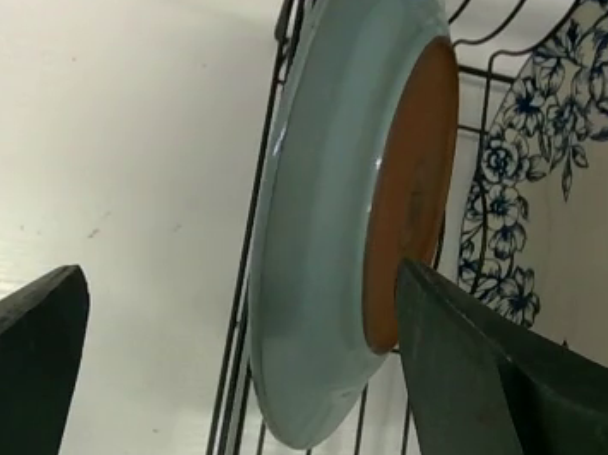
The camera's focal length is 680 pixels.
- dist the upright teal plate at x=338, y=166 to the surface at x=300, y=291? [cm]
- 4.0 cm
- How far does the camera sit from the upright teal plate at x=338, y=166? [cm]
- 21.0 cm
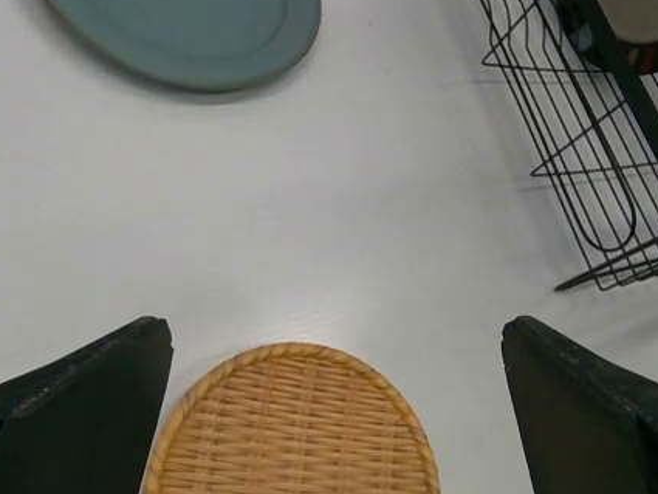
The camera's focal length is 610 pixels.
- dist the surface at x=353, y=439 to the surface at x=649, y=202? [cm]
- 43.0 cm
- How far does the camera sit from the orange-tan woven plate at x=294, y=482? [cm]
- 34.9 cm
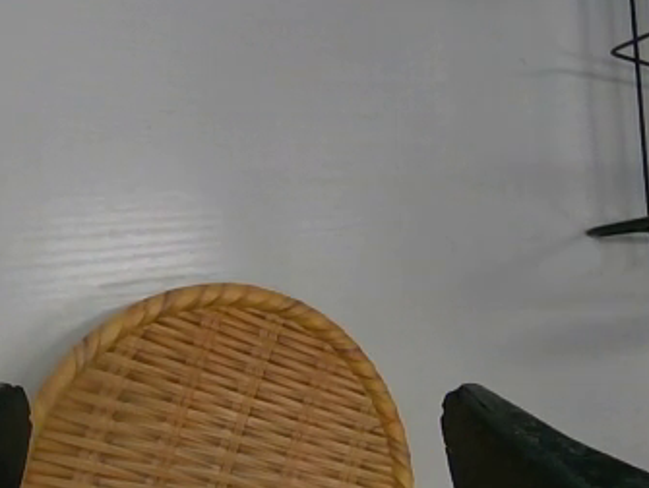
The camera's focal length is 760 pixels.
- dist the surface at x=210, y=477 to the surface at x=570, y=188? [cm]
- 27.1 cm
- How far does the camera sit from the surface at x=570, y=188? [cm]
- 44.3 cm
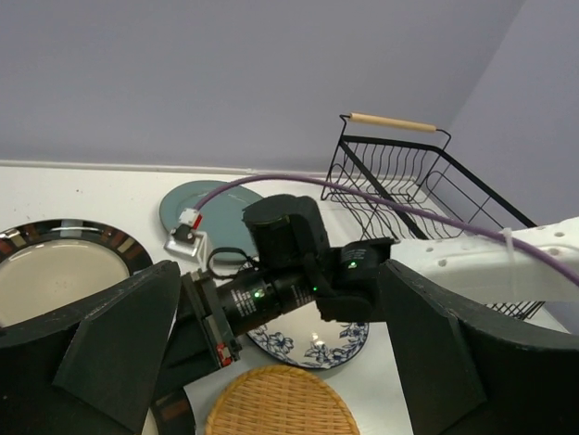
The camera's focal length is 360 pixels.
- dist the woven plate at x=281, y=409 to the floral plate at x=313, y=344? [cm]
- 10.9 cm
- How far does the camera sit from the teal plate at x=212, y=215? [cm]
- 66.1 cm
